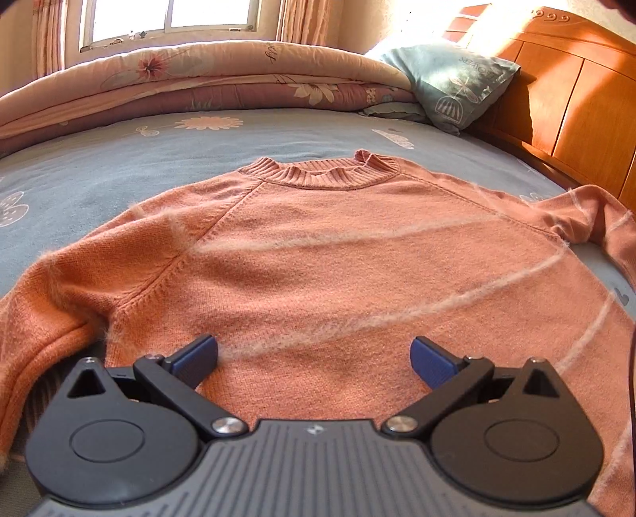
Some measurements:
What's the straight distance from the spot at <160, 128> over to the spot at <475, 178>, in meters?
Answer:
0.621 m.
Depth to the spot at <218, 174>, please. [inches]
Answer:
12.9 in.
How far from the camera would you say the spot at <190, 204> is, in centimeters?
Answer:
25.8 cm.
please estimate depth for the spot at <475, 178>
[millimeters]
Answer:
460 mm.
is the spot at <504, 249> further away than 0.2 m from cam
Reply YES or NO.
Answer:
YES.
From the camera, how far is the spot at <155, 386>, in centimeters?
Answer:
7.2 cm.
